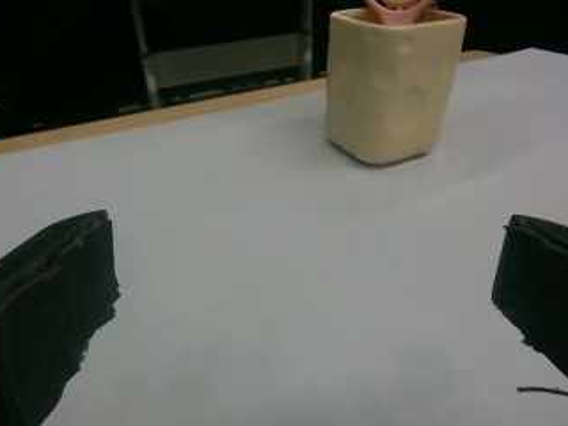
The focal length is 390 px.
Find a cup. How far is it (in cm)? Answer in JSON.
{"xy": [393, 82], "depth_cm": 28.0}
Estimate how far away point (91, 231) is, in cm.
8.0
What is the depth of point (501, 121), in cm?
39.7
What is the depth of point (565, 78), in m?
0.50
